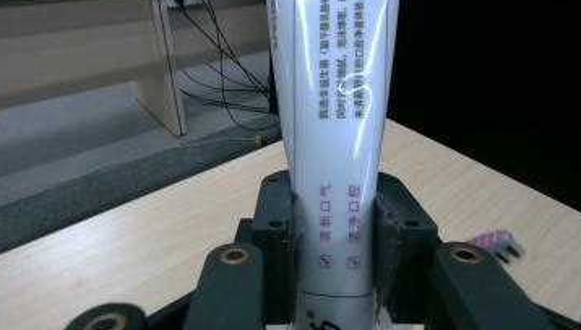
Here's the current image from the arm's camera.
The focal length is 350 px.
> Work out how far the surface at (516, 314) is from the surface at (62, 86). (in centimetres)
Roughly 157.3 centimetres in a straight line.
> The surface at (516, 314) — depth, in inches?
Depth: 2.1 inches.
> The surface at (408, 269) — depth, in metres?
Somewhere near 0.076 metres.
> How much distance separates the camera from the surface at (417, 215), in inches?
3.1 inches from the camera.
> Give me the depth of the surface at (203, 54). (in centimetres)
Estimated at 162.2 centimetres.
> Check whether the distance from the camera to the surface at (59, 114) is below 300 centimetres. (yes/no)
Yes.
